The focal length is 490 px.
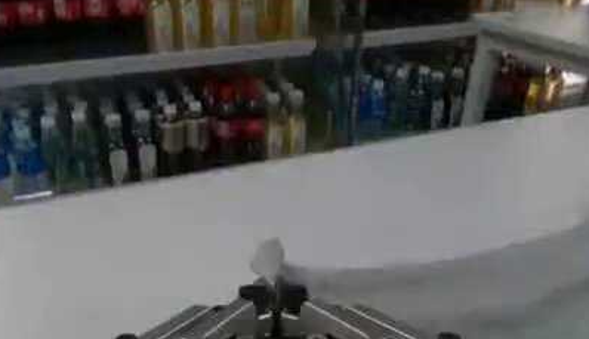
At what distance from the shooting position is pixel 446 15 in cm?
151.0

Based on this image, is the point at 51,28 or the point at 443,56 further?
the point at 443,56

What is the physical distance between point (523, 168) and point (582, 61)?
70.6 cm

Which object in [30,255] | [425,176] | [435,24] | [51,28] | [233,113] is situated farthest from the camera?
[435,24]

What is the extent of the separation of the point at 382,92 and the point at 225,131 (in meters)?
0.49

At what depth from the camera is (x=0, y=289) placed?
1.099 feet

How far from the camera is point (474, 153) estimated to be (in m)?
0.57

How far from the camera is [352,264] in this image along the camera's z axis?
1.269 ft

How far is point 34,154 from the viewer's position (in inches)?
43.59

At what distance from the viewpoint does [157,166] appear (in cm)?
128.0

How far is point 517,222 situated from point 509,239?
0.03 metres

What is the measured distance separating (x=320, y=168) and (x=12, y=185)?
3.048ft

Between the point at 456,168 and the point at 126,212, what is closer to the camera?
the point at 126,212

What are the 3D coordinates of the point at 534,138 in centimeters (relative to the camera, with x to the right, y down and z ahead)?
(28.6, -3.7, 61.8)

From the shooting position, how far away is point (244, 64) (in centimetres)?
144.9

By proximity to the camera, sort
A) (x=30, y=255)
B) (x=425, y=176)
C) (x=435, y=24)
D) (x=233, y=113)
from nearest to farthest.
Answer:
1. (x=30, y=255)
2. (x=425, y=176)
3. (x=233, y=113)
4. (x=435, y=24)

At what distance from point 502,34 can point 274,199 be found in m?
1.04

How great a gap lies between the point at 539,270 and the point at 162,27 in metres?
0.99

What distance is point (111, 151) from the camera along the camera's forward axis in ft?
3.92

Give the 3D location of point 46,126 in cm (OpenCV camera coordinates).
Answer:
(-58.6, -10.2, 109.8)

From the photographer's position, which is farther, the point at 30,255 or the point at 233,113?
the point at 233,113

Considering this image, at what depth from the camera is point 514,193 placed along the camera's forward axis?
0.50 m

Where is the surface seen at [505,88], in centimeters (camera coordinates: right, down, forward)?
(71.0, -27.7, 174.1)
